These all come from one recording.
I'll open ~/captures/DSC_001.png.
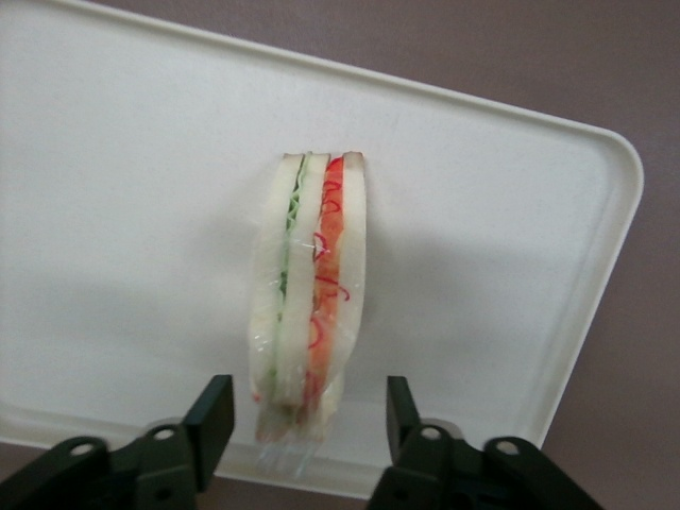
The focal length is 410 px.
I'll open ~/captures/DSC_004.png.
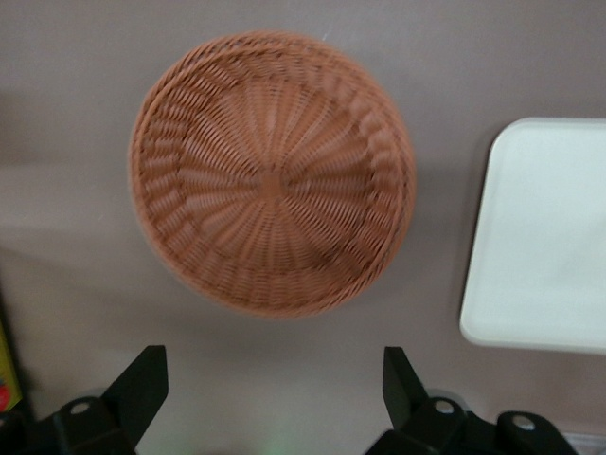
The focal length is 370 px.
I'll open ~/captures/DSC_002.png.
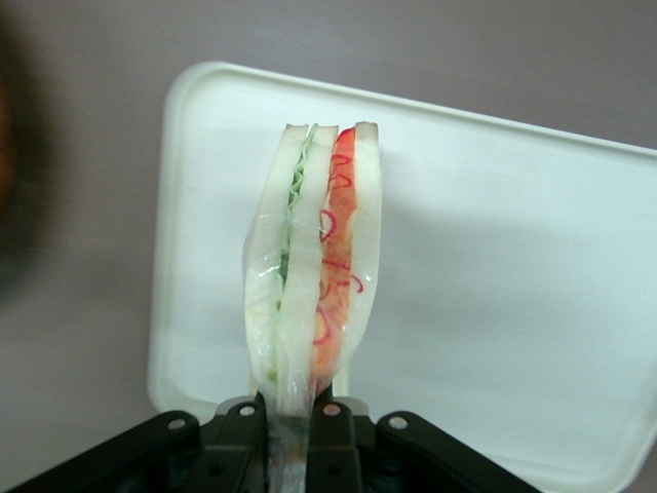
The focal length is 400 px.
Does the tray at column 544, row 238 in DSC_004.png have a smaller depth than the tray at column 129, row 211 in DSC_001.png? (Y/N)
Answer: N.
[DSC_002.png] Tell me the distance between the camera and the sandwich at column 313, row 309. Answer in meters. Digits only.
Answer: 0.147
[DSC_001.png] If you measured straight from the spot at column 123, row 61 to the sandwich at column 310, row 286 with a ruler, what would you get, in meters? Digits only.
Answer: 0.161
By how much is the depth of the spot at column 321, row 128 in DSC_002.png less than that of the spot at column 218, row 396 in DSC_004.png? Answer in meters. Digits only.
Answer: 0.360
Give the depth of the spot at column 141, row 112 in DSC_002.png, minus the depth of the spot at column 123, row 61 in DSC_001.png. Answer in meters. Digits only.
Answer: 0.038
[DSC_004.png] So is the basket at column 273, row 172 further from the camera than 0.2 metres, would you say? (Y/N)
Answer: Y.
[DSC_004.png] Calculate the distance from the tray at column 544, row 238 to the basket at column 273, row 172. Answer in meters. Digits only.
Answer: 0.314
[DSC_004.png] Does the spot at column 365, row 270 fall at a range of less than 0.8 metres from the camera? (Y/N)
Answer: Y.
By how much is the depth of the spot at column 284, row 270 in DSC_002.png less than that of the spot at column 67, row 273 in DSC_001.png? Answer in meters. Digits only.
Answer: 0.094
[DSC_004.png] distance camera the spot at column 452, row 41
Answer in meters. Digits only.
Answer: 0.358
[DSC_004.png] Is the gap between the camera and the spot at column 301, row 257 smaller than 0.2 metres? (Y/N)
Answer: N.
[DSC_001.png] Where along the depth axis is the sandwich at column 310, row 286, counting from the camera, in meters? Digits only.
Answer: 0.181
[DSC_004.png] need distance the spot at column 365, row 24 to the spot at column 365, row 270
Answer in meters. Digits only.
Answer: 0.248
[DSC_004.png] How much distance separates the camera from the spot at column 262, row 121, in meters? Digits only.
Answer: 0.389
